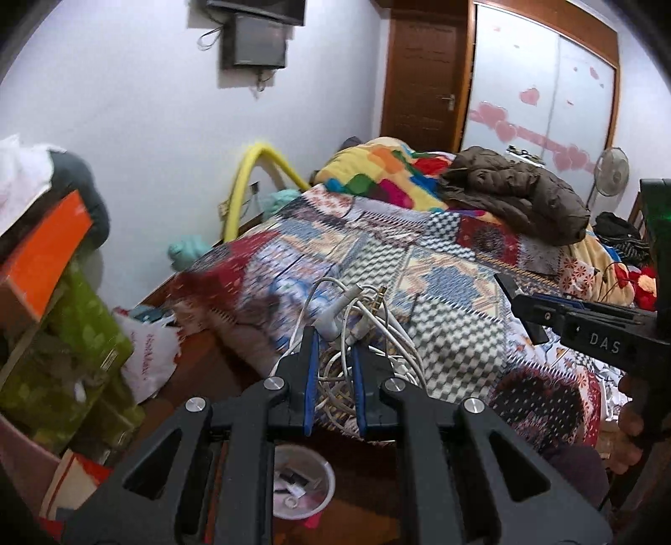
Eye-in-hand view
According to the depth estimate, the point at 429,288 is 19.6 inches from the camera.
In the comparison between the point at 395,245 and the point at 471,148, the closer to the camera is the point at 395,245.
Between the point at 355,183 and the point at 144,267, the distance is 36.6 inches.
